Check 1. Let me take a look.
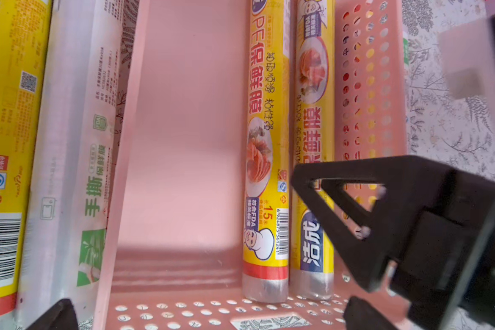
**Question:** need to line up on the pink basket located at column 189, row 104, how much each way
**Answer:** The gripper is lined up with the pink basket located at column 189, row 104 once it moves 1.0 in to the left and 0.1 in up.

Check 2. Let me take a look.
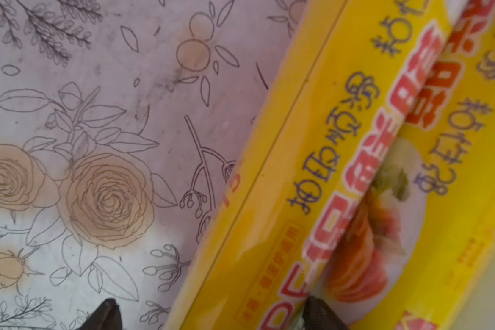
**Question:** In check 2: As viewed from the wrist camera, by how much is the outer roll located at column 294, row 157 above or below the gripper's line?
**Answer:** The vertical component of the outer roll located at column 294, row 157's offset from the gripper axis, in the wrist image, is 2.0 in up.

